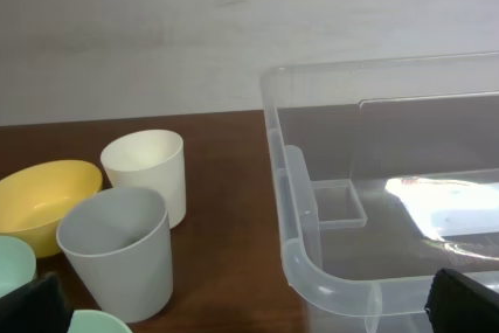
Which gripper side, right or left, should face away from the cup for a sideways push, as the camera sees it?
right
Are both of these false from the camera's view: 'the cup is left of the gripper' and 'the gripper is right of the cup'?
no
